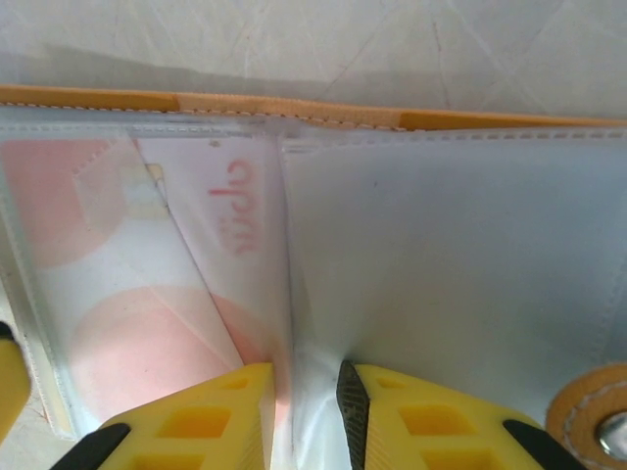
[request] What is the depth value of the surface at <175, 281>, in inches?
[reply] Maybe 3.6 in.
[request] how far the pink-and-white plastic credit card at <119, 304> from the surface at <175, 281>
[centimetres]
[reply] That's roughly 1.9 cm.
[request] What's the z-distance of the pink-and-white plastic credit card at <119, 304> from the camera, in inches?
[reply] Roughly 3.8 in.
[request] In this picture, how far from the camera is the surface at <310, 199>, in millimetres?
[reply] Close to 75 mm.
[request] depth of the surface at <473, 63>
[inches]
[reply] Depth: 2.5 in.
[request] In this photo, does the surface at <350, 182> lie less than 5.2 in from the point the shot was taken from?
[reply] yes
